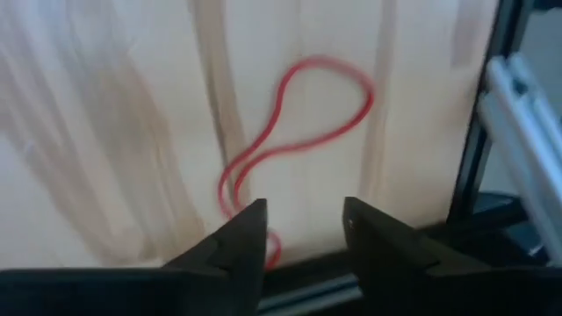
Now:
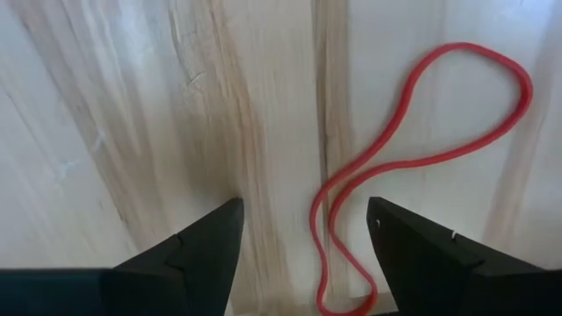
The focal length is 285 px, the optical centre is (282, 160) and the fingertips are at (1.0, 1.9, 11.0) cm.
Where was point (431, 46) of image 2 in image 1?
[295, 59]
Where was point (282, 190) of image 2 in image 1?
[193, 175]
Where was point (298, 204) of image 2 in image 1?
[207, 184]
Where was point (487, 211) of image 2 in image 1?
[358, 177]
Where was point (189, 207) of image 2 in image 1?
[116, 189]
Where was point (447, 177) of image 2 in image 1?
[323, 156]
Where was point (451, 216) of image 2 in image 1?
[331, 183]
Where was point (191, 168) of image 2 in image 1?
[112, 158]
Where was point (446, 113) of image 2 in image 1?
[314, 110]
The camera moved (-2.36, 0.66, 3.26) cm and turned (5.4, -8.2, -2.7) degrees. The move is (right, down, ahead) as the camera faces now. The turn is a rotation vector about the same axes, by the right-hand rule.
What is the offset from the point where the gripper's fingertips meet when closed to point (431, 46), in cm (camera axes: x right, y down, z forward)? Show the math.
In image 1: (295, 59)
Lens distortion: small
Without the rotation = (295, 59) rotated by (-5.4, 8.2, 2.7) degrees = (340, 89)
Parallax in x = 340 − 431 = -91 px
Pixels from centre = 340 − 282 = 58 px
Depth = (focal length × move right − pixels from centre × move ahead) ÷ parallax = (285 × (-2.36) − 58 × 3.26) ÷ (-91) = (-672.6 − 189.08) ÷ (-91) = -861.68 ÷ (-91) = 9.5 cm
Right of the camera = (x − centre x) × depth ÷ focal length = (431 − 282) × 9.5 ÷ 285 = 5.0 cm
Down from the camera = (y − centre y) × depth ÷ focal length = (46 − 160) × 9.5 ÷ 285 = -3.8 cm
From the fingertips = (right, down, depth) − fingertips = (5.0, -3.8, 9.5) − (1.0, 1.9, 11.0) = (4.0, -5.7, -1.5) cm
Between the fingers? no
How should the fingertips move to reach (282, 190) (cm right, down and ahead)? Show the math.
In image 1: (193, 175)
Lens distortion: small
Without the rotation = (193, 175) rotated by (-5.4, 8.2, 2.7) degrees = (234, 198)
Parallax in x = 234 − 282 = -48 px
Pixels from centre = 234 − 282 = -48 px
Depth = (focal length × move right − pixels from centre × move ahead) ÷ parallax = (285 × (-2.36) − (-48) × 3.26) ÷ (-48) = (-672.6 − (-156.48)) ÷ (-48) = -516.12 ÷ (-48) = 10.8 cm
Right of the camera = (x − centre x) × depth ÷ focal length = (282 − 282) × 10.8 ÷ 285 = 0.0 cm
Down from the camera = (y − centre y) × depth ÷ focal length = (190 − 160) × 10.8 ÷ 285 = 1.1 cm
From the fingertips = (right, down, depth) − fingertips = (0.0, 1.1, 10.8) − (1.0, 1.9, 11.0) = (-1.0, -0.8, -0.2) cm
Between the fingers? yes
